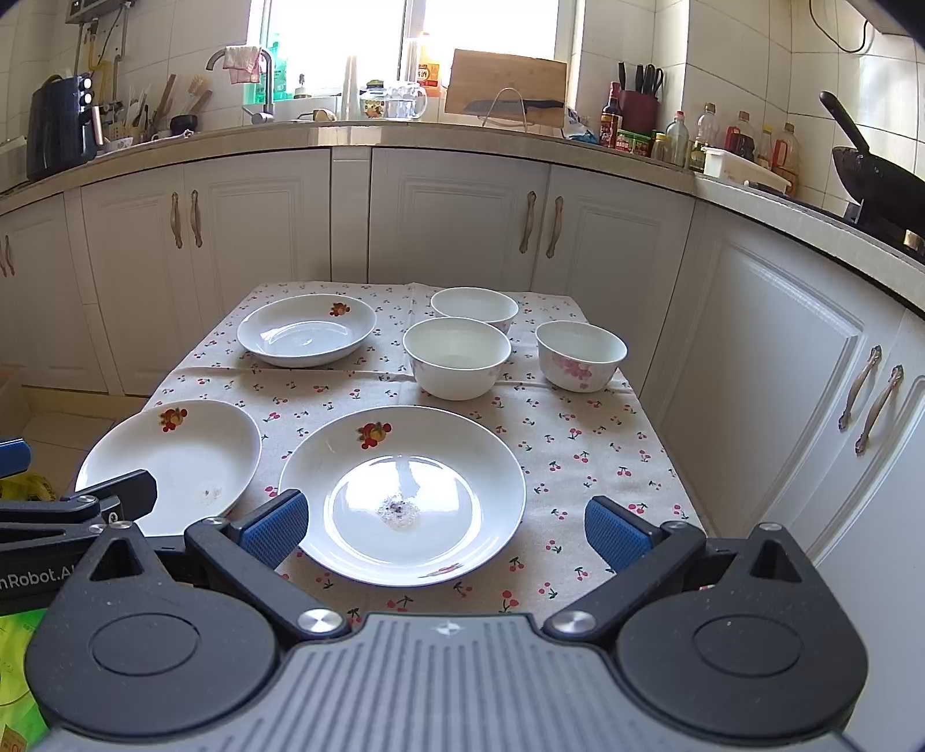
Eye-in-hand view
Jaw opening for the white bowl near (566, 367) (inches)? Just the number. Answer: 3.4
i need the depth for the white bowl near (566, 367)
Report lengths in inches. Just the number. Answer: 17.4
